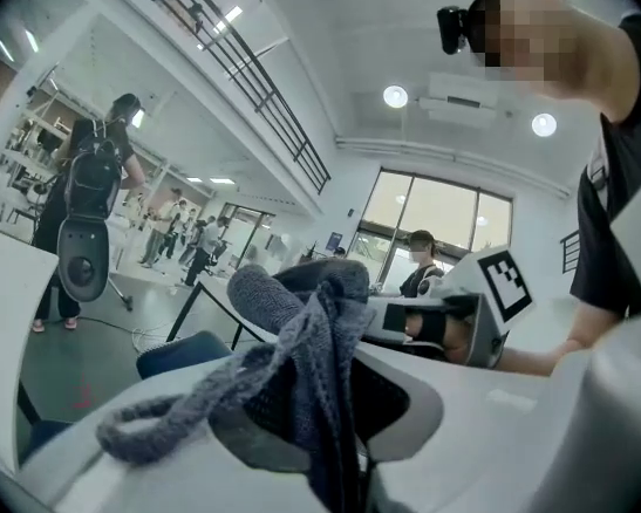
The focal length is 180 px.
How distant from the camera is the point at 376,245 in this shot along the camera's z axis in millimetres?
4067

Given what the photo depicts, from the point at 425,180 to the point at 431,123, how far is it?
145.3 centimetres

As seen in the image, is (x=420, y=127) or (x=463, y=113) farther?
(x=420, y=127)

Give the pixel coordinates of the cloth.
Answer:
[295, 350]

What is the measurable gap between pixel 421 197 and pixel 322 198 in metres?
2.577

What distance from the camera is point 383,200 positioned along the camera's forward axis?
14.070ft

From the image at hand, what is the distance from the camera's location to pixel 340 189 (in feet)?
14.982

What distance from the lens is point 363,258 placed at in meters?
4.123

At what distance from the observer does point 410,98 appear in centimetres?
282.7

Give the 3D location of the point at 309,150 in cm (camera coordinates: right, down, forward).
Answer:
(-26.4, -251.8, 382.3)

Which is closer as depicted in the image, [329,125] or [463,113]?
[463,113]

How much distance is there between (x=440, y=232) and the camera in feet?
11.594

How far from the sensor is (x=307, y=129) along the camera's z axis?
3549mm

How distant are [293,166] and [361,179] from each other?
6.723 ft

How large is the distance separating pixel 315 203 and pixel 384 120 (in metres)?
3.004

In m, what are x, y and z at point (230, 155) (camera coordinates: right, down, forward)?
(-1.963, -2.186, 3.300)

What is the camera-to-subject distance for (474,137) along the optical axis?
2777 millimetres
